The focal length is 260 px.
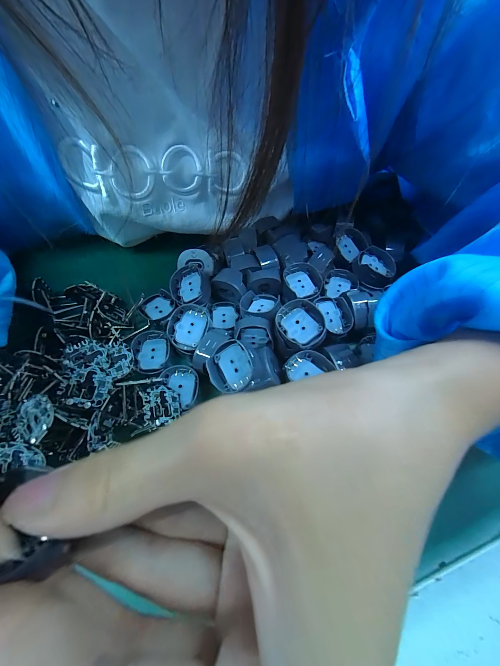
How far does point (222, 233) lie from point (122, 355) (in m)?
0.116

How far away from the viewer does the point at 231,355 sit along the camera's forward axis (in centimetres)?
14.2

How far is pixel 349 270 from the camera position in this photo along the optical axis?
0.642 ft

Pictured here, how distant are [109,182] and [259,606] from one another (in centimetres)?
20.2

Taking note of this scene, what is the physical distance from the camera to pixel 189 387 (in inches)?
6.25

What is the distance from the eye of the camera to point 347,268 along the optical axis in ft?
0.644

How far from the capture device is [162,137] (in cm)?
16.0

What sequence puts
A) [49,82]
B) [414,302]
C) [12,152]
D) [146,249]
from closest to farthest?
[414,302]
[49,82]
[12,152]
[146,249]

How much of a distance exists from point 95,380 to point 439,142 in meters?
0.229

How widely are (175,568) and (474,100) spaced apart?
0.223 metres

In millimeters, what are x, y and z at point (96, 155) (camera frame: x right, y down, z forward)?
(-87, -101, 149)

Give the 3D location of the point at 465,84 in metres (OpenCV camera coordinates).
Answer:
(0.100, -0.116, 0.122)

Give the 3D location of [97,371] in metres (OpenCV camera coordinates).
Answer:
(-0.081, 0.020, 0.140)

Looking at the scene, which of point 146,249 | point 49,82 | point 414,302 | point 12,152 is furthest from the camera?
point 146,249

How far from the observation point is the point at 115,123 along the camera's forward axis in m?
0.145

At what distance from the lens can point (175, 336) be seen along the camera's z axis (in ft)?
0.541

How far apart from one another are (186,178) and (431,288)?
164 mm

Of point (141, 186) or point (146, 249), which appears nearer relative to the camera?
point (141, 186)

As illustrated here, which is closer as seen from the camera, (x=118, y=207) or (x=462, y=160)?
(x=462, y=160)

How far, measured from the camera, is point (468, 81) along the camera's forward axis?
0.121 m

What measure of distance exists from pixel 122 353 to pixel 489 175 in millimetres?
224

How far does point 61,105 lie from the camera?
13.1cm
